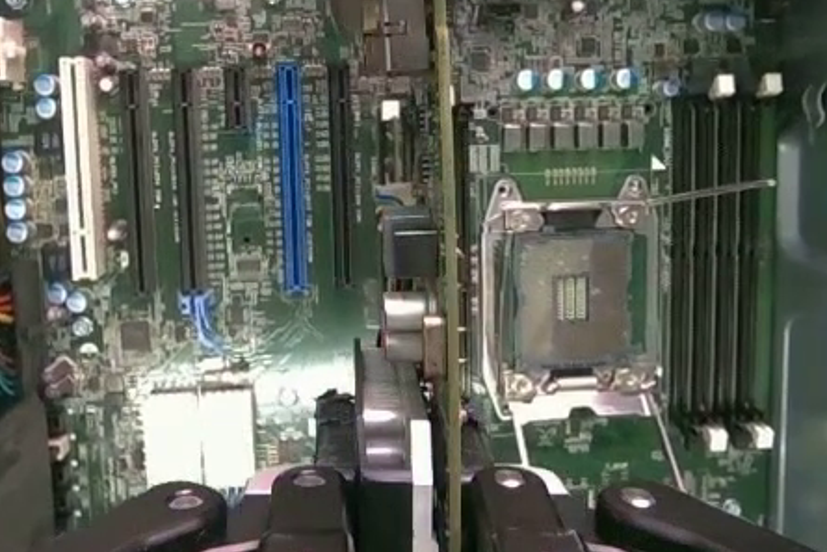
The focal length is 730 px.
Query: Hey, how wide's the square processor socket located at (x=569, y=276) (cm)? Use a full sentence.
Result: The square processor socket located at (x=569, y=276) measures 5.2 centimeters across.
